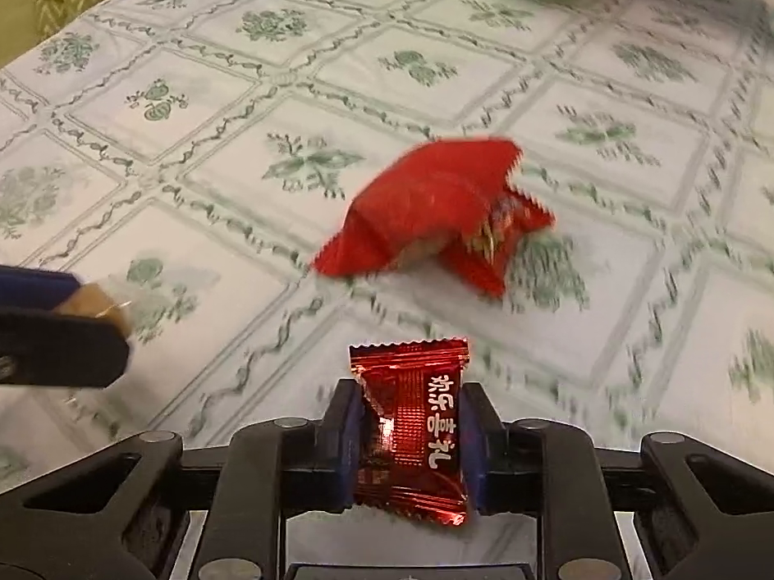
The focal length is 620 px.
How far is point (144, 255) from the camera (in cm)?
21.4
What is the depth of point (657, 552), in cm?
7.2
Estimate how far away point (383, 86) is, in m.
0.288
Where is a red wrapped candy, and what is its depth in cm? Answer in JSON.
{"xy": [411, 434], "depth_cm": 13.1}
